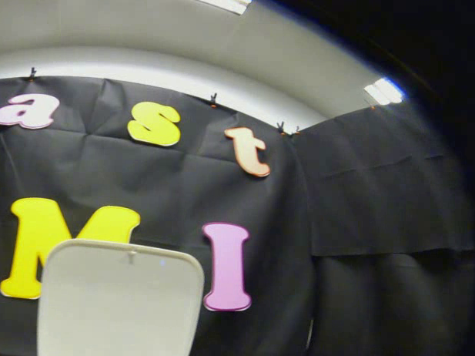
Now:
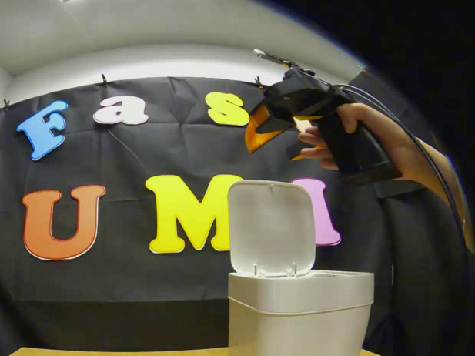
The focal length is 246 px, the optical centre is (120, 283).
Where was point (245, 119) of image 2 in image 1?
[174, 139]
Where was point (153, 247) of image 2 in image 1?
[4, 288]
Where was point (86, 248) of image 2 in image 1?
out of view
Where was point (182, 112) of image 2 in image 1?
[95, 121]
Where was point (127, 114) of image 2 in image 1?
[30, 116]
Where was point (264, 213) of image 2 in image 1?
[93, 292]
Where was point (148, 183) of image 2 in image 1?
[16, 205]
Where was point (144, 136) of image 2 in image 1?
[36, 144]
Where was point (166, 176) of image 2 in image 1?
[40, 200]
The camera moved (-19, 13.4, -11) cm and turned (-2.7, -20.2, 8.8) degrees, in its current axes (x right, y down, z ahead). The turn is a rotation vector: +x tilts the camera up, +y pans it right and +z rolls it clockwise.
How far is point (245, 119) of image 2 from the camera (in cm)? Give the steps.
Same point in image 1: (174, 139)
Lens distortion: too large to triangulate
Estimated depth ≈ 70.0 cm
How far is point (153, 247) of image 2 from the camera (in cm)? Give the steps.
Same point in image 1: (4, 288)
Lens distortion: too large to triangulate
Estimated depth ≈ 73.7 cm
